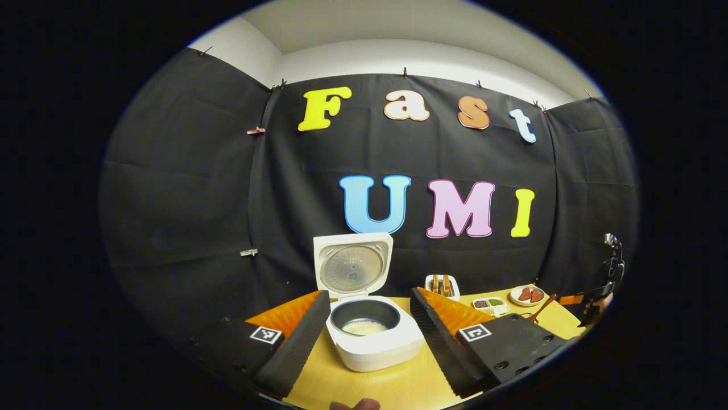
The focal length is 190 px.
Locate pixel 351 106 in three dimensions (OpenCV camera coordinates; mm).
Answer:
(-76, -621, 833)

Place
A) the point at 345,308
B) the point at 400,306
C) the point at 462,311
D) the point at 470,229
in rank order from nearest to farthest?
1. the point at 462,311
2. the point at 345,308
3. the point at 400,306
4. the point at 470,229

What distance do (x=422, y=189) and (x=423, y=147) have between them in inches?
9.13

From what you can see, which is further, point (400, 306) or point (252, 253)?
point (252, 253)

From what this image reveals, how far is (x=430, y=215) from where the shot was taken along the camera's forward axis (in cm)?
82.4

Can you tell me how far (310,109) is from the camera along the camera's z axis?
856 mm

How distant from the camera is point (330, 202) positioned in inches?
35.08

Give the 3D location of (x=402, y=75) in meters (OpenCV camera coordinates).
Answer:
(0.217, -0.870, 0.767)

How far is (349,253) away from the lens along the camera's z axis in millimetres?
509

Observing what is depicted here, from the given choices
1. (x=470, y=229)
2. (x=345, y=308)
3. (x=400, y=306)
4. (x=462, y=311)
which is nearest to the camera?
(x=462, y=311)

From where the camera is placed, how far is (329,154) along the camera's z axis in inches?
34.03

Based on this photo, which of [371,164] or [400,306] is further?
[371,164]

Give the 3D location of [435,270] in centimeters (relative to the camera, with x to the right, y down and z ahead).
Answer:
(36.0, 35.7, 83.0)

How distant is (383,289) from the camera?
87.4 cm

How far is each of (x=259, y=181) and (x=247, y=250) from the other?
0.426 metres

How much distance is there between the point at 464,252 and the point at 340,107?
1080 millimetres

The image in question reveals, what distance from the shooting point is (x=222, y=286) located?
1.913ft

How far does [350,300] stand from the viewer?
53.3 centimetres

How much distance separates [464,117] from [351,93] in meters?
0.639

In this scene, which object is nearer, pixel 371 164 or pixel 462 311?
pixel 462 311

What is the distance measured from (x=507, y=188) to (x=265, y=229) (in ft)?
4.362

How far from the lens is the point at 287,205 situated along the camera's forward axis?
87.9 centimetres
